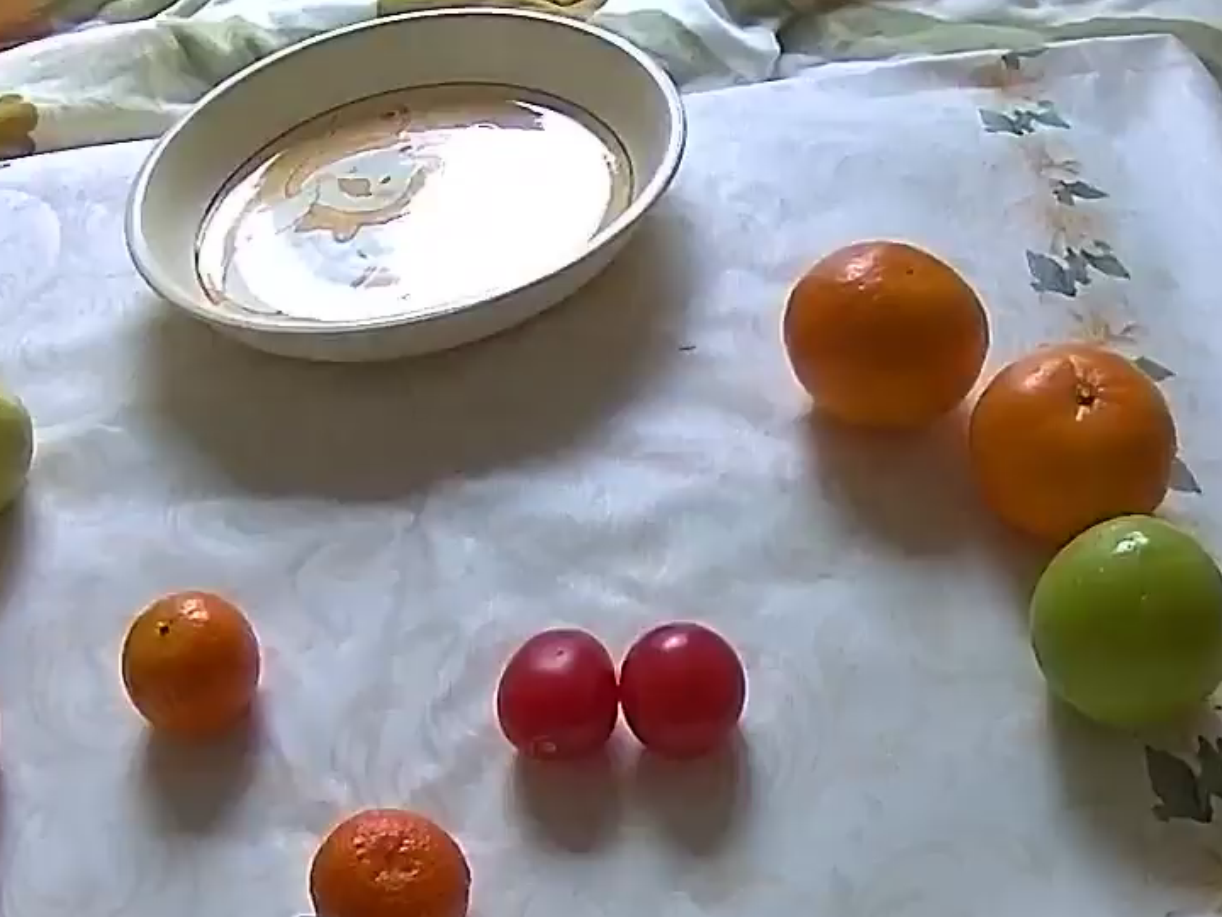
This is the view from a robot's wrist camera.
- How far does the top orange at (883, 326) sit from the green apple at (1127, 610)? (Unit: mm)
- 109 mm
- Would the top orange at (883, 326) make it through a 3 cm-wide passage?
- no
